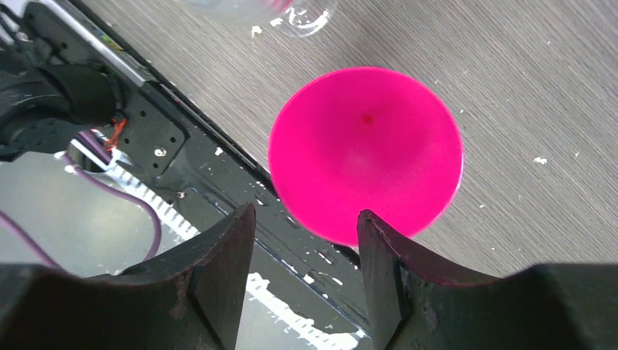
Is the surface at <302, 203> farther from the camera than the surface at <551, 87>? No
is the camera less than 90 mm away from the pink cup @ <365, 145> No
Distance from camera: which is greater, the surface at <358, 83> or the surface at <45, 108>? surface at <45, 108>
